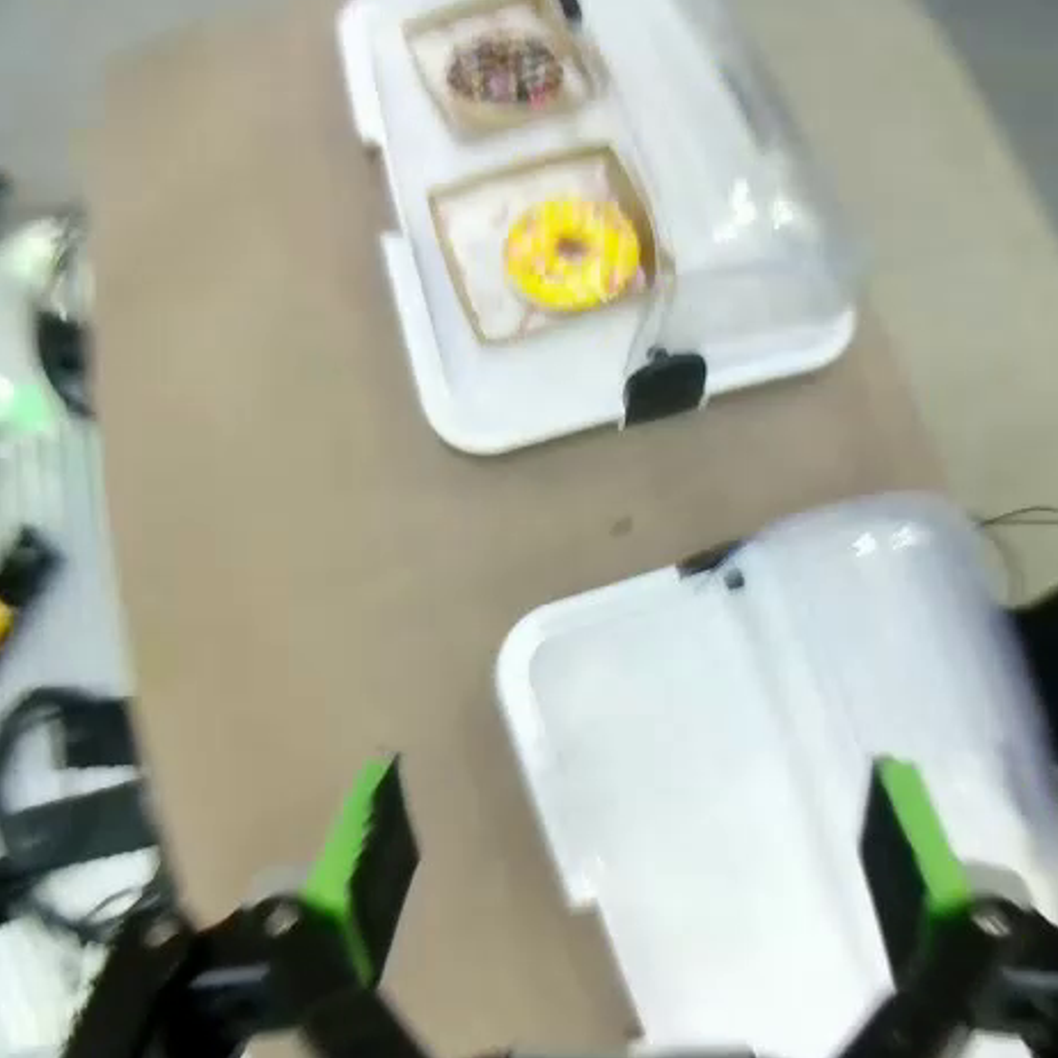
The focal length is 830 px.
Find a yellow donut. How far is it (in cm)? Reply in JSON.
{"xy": [575, 246], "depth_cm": 54.6}
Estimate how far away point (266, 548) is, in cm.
52.2
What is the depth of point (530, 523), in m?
0.538
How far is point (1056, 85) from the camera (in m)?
1.759
